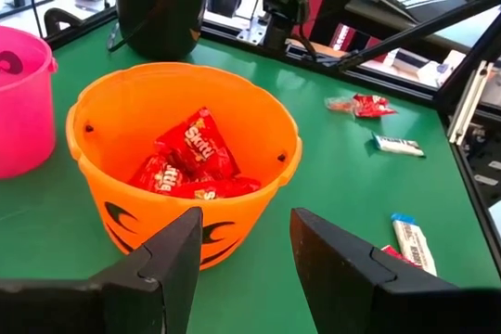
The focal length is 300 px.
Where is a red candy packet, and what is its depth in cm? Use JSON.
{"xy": [193, 145], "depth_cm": 31.2}
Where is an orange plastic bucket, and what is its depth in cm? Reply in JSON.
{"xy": [139, 100], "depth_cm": 28.4}
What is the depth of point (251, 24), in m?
0.710
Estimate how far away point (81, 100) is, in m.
0.225
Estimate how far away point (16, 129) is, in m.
0.291
